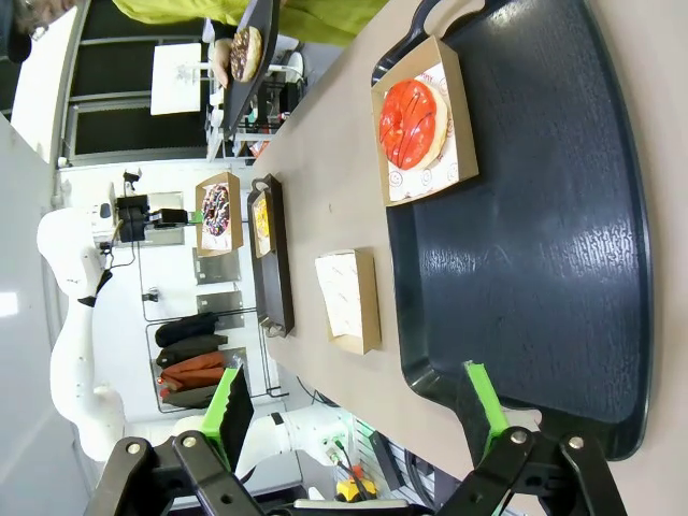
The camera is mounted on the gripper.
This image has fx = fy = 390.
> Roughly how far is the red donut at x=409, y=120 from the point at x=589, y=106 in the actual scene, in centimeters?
Roughly 18.1 cm.
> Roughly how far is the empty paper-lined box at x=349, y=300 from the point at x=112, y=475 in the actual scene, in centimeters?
Roughly 49.9 cm.
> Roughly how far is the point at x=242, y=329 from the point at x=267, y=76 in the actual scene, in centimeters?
Roughly 262.7 cm.
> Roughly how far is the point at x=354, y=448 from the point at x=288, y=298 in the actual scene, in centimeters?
Roughly 45.6 cm.
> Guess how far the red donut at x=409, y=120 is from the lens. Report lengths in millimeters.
Maybe 363 mm.
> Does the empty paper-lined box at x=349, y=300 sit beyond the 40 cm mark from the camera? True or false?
True
